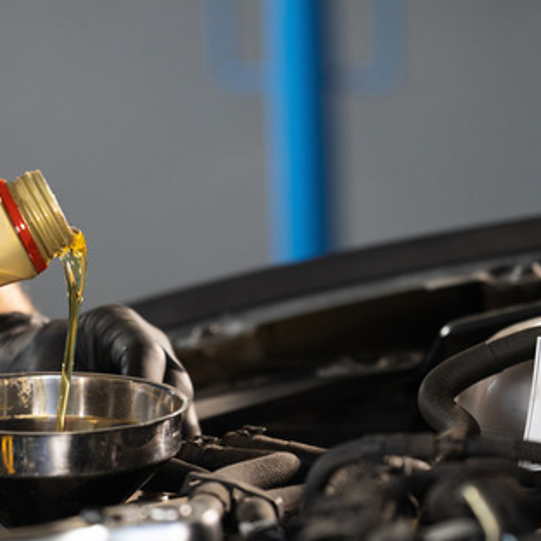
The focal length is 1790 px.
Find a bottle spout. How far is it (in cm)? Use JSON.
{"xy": [37, 216], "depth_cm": 87.7}
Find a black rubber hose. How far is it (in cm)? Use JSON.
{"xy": [479, 370], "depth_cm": 87.9}
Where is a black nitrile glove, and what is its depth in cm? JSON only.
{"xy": [94, 350], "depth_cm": 103.0}
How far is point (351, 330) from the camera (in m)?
1.203
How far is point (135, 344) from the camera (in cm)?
99.5
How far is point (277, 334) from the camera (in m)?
1.215
